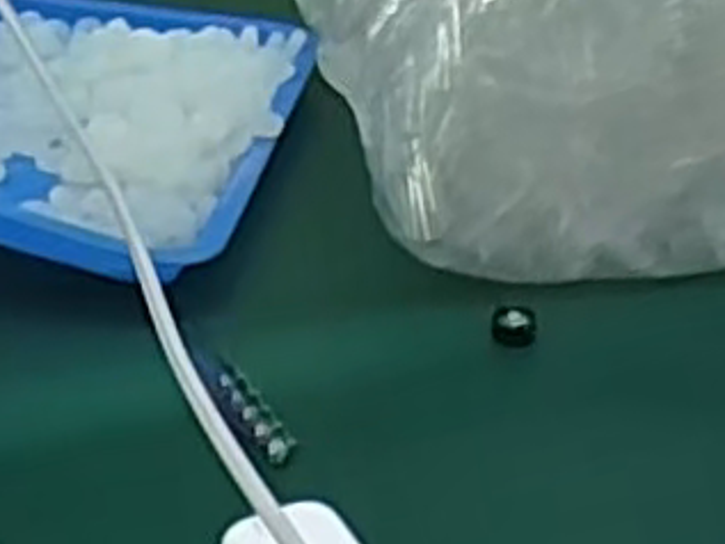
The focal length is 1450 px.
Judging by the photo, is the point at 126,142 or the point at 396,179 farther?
the point at 126,142

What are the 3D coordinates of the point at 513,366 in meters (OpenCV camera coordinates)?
(0.070, 0.044, 0.669)

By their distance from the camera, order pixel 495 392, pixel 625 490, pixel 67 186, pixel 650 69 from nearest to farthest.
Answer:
pixel 625 490, pixel 495 392, pixel 650 69, pixel 67 186

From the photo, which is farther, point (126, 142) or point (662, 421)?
point (126, 142)

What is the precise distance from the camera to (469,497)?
0.595 m

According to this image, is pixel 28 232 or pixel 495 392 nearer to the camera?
pixel 495 392

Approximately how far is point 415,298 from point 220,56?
0.942 ft

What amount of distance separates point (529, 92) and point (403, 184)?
3.01 inches

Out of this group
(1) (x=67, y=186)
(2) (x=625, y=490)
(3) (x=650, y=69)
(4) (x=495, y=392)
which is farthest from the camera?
(1) (x=67, y=186)

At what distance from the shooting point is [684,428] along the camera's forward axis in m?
0.626

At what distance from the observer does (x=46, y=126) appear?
2.820 ft

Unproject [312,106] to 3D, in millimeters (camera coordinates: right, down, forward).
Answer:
(-30, -99, 864)

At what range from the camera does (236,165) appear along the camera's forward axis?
80.4cm

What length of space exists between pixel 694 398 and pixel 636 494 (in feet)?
0.272

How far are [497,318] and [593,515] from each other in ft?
0.470

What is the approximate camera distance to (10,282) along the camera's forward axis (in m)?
0.745

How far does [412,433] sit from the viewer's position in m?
0.629

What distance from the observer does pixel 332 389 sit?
645mm

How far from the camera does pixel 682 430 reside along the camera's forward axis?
62.4cm

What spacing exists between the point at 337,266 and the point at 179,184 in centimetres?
11.0

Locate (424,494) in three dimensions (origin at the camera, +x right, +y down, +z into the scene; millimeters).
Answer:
(25, 92, 595)

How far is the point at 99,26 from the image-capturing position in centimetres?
97.6

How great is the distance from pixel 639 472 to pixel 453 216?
0.167 m
